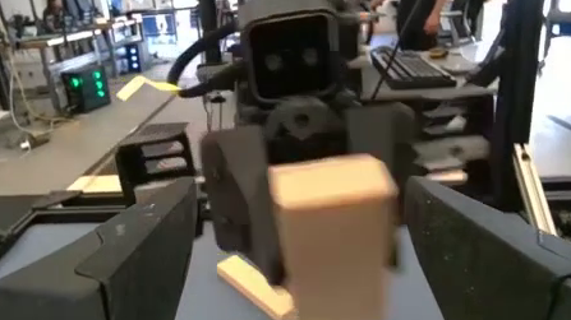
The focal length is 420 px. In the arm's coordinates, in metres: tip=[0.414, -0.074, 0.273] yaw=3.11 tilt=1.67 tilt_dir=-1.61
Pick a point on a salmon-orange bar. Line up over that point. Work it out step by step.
Salmon-orange bar: pixel (332, 191)
Spot straight below the gripper: (299, 203)
Error right in the picture ≈ 0.009 m
Error up in the picture ≈ -0.003 m
Picture right, in the arm's axes = (cos(yaw), sin(yaw)) = (cos(3.11), sin(3.11)) = (-1.000, 0.032)
Picture up, in the arm's axes = (-sin(yaw), cos(yaw)) = (-0.032, -1.000)
Move = error right · picture right + error up · picture up = 0.009 · (-1.000, 0.032) + (-0.003) · (-0.032, -1.000) = (-0.009, 0.003) m
Target = tip + move = (0.414, -0.074) + (-0.009, 0.003) = (0.405, -0.071) m
Length of the move = √((-0.009)² + 0.003²) = 0.009 m
Lined up to begin with (within 0.02 m)? 0.009 < 0.02, so yes
